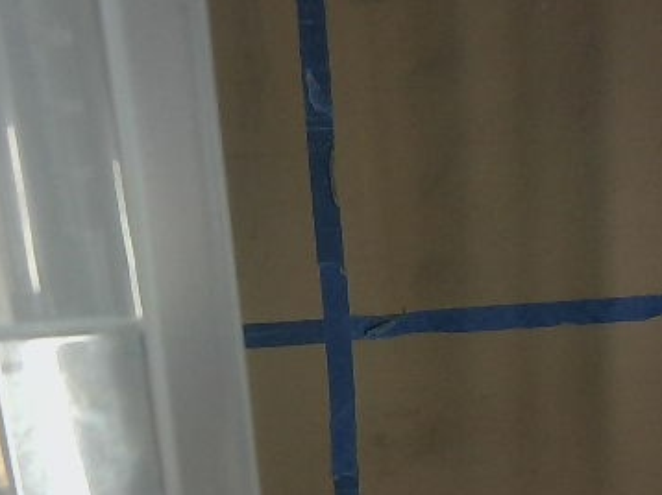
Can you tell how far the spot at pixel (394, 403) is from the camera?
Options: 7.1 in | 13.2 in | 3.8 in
13.2 in
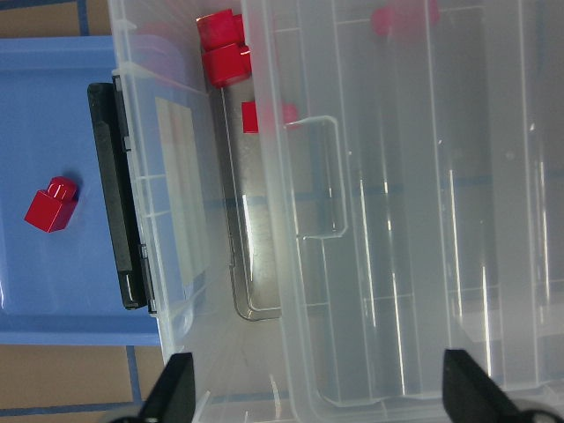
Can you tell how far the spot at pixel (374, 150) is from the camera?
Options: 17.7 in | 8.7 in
17.7 in
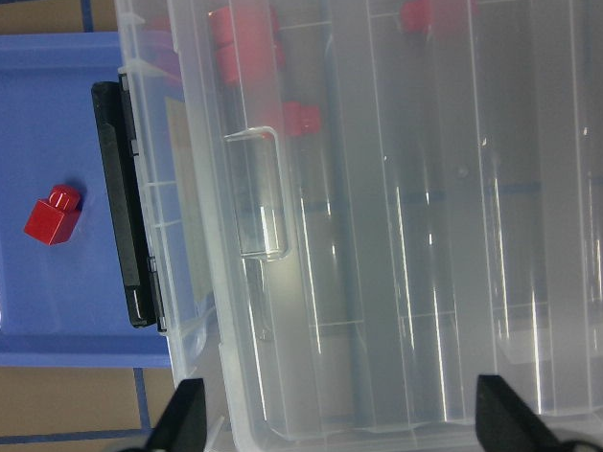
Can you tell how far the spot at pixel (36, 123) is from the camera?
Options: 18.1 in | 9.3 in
18.1 in
